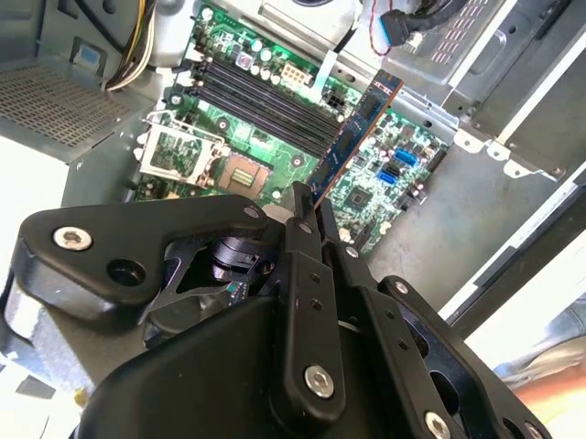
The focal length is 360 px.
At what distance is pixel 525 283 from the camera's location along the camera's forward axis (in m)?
0.215

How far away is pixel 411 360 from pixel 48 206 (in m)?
0.206

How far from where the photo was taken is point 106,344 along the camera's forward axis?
0.065m

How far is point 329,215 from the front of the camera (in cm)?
15.1

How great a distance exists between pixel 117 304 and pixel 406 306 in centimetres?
8.0

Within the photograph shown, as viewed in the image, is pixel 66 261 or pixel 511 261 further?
pixel 511 261

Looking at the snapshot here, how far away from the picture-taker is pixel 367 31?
295mm

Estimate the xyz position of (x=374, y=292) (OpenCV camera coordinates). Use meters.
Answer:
(0.022, 0.020, 0.098)

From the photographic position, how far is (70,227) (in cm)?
7.2

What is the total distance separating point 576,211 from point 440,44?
123mm

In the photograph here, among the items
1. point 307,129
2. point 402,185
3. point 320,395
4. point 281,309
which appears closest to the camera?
point 320,395

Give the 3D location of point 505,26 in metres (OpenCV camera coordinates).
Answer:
(0.177, -0.159, 0.297)

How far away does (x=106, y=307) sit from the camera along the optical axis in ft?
0.211

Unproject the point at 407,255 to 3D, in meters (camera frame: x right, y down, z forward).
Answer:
(0.108, 0.034, 0.337)

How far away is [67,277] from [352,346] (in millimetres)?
61

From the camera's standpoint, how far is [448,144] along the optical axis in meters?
0.334

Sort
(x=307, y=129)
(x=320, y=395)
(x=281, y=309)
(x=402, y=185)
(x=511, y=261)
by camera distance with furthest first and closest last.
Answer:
(x=402, y=185)
(x=307, y=129)
(x=511, y=261)
(x=281, y=309)
(x=320, y=395)

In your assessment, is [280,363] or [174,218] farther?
[174,218]

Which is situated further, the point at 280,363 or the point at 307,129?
the point at 307,129

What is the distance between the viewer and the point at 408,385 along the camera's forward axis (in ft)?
0.228

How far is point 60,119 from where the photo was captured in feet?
0.723

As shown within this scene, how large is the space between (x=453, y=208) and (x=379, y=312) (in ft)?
0.805

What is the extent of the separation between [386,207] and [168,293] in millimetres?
303
